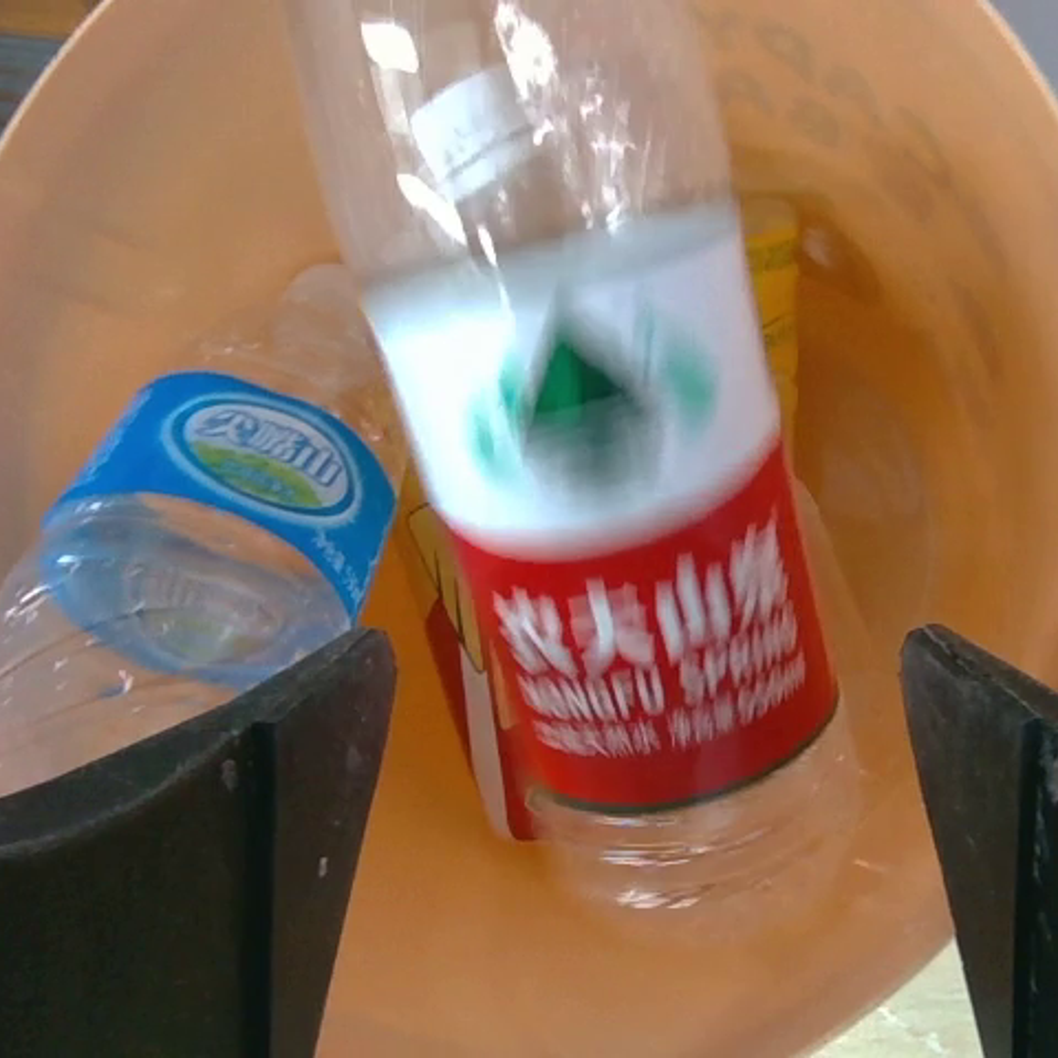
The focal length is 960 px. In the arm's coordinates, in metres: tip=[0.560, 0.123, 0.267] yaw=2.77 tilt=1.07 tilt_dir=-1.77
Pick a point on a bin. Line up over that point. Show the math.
Bin: pixel (142, 221)
Spot straight below the gripper: (684, 647)
Gap right in the picture ≈ -0.135 m
Gap up in the picture ≈ 0.105 m
Picture right, in the arm's axes = (cos(yaw), sin(yaw)) = (cos(2.77), sin(2.77)) = (-0.932, 0.363)
Picture up, in the arm's axes = (-sin(yaw), cos(yaw)) = (-0.363, -0.932)
Move = gap right × picture right + gap up × picture up = -0.135 × (-0.932, 0.363) + 0.105 × (-0.363, -0.932) = (0.088, -0.147) m
Goal = tip + move = (0.560, 0.123) + (0.088, -0.147) = (0.648, -0.024) m
Distance to move = √(0.088² + (-0.147)²) = 0.171 m
Lined up already (within 0.02 m)? 0.171 ≥ 0.02, so no
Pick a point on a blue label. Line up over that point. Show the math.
Blue label: pixel (214, 441)
Spot straight below the gripper: (684, 647)
Gap right in the picture ≈ -0.102 m
Gap up in the picture ≈ 0.045 m
Picture right, in the arm's axes = (cos(yaw), sin(yaw)) = (cos(2.77), sin(2.77)) = (-0.932, 0.363)
Picture up, in the arm's axes = (-sin(yaw), cos(yaw)) = (-0.363, -0.932)
Move = gap right × picture right + gap up × picture up = -0.102 × (-0.932, 0.363) + 0.045 × (-0.363, -0.932) = (0.079, -0.079) m
Goal = tip + move = (0.560, 0.123) + (0.079, -0.079) = (0.639, 0.044) m
Distance to move = √(0.079² + (-0.079)²) = 0.112 m
Lined up already (within 0.02 m)? 0.112 ≥ 0.02, so no
